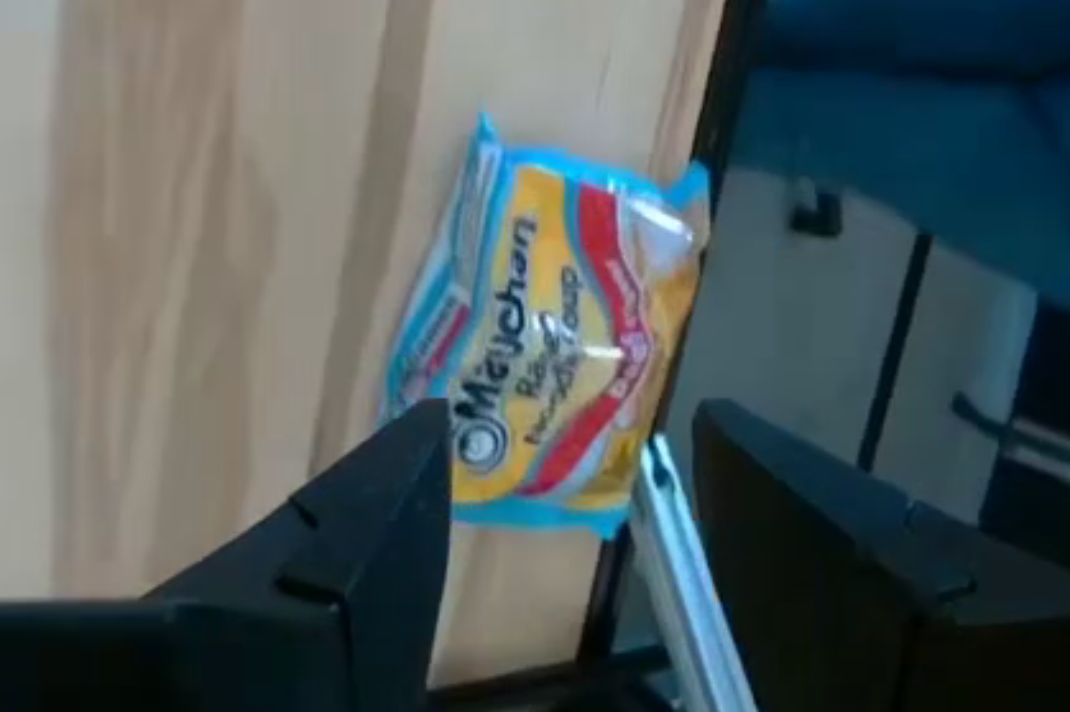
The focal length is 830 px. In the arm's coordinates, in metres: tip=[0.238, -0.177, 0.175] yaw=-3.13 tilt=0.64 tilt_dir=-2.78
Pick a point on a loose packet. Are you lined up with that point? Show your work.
Loose packet: pixel (570, 514)
Spot straight below the gripper: (206, 291)
Offset right in the image ≈ 0.125 m
Offset up in the image ≈ -0.094 m
Image right, in the arm's axes = (cos(yaw), sin(yaw)) = (cos(-3.13), sin(-3.13)) = (-1.000, -0.012)
Image up, in the arm's axes = (-sin(yaw), cos(yaw)) = (0.012, -1.000)
Move = offset right * image right + offset up * image up = 0.125 * (-1.000, -0.012) + (-0.094) * (0.012, -1.000) = (-0.126, 0.092) m
New position = tip + move = (0.238, -0.177) + (-0.126, 0.092) = (0.112, -0.085) m
Length of the move = sqrt((-0.126)^2 + 0.092^2) = 0.156 m
Lined up (within 0.02 m)? 0.156 >= 0.02, so no
